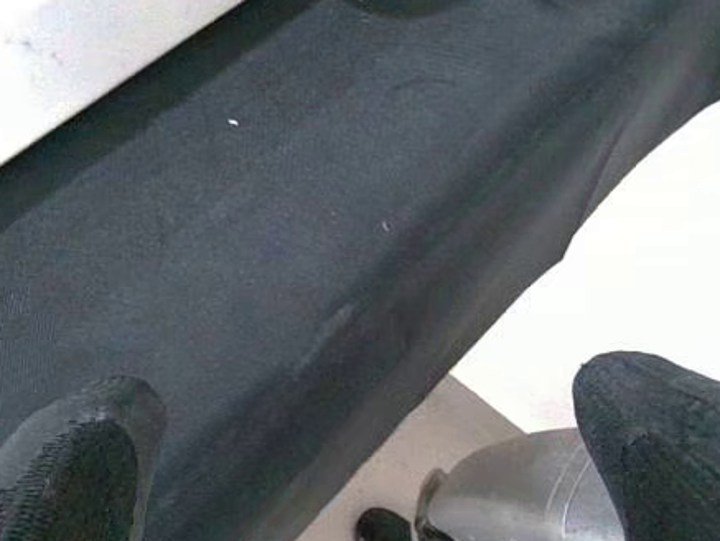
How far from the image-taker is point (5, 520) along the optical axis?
6.3 cm

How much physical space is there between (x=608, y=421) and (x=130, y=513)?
0.064m

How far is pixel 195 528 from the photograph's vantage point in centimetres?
16.0

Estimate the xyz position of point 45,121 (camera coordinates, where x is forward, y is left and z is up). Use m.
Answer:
(0.188, 0.088, 0.042)

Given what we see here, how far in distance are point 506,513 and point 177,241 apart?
0.357 m

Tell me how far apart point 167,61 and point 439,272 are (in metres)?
0.108

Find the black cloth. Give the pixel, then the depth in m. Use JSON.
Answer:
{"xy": [219, 263], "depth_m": 0.183}

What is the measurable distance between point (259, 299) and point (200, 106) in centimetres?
6.8

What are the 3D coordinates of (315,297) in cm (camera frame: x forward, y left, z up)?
(18.3, 1.2, -0.8)

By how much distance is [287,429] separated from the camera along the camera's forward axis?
17.6 cm

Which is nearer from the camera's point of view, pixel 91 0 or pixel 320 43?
pixel 91 0

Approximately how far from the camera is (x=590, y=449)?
0.098 metres

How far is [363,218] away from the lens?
198mm

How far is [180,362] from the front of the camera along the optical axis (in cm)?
16.7

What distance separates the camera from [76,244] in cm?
17.9

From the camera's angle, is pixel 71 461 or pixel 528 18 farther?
pixel 528 18

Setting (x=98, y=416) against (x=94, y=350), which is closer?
(x=98, y=416)

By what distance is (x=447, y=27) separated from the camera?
240 millimetres
